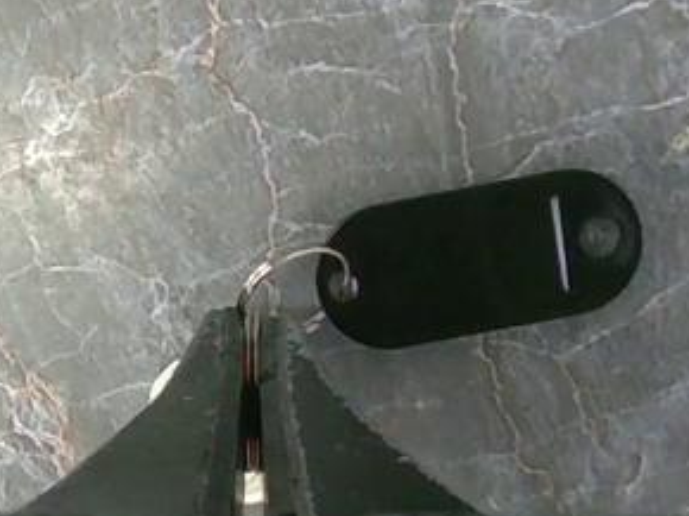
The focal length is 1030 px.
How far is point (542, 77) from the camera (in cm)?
14.9
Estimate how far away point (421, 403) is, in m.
0.163
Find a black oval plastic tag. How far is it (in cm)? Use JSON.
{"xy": [478, 258], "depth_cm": 15.4}
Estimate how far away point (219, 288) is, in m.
0.159
